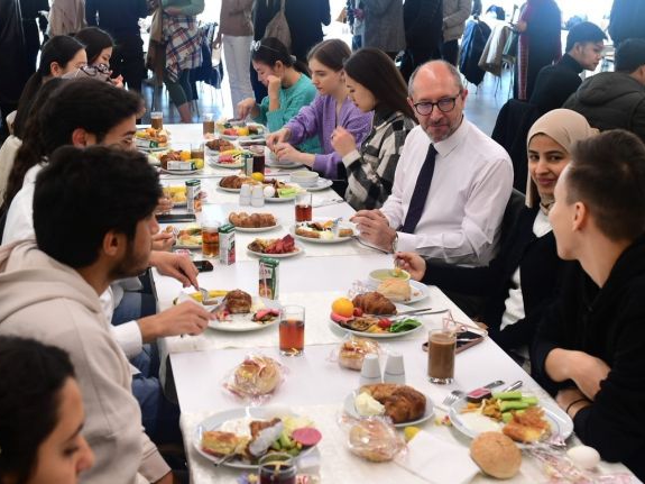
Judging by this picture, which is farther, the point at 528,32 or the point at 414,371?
the point at 528,32

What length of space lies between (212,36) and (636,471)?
8.74 meters

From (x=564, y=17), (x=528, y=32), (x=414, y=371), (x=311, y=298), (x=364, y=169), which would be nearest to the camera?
(x=414, y=371)

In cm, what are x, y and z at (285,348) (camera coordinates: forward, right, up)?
(223, -10, -28)

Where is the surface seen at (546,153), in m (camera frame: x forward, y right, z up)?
(2.79, 0.73, 0.29)

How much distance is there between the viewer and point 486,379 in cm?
209

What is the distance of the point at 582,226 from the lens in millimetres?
1978

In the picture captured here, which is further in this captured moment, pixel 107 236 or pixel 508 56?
pixel 508 56

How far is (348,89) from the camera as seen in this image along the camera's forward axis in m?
4.13

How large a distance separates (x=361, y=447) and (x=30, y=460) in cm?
76

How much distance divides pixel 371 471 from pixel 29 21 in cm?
780

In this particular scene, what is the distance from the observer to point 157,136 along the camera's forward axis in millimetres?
5049

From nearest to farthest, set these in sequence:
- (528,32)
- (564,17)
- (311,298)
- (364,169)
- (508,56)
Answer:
1. (311,298)
2. (364,169)
3. (528,32)
4. (508,56)
5. (564,17)

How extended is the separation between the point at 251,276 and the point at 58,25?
228 inches

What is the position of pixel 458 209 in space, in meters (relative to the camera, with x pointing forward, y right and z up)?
(3.24, 0.51, 0.12)

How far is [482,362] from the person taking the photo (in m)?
2.19

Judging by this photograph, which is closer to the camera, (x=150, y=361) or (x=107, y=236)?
(x=107, y=236)

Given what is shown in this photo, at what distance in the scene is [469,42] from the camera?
10.3 meters

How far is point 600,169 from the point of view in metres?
1.92

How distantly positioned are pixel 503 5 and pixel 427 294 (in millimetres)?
11528

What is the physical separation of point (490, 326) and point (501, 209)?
1.48 feet

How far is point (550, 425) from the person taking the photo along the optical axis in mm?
1831

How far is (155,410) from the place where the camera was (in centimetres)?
251
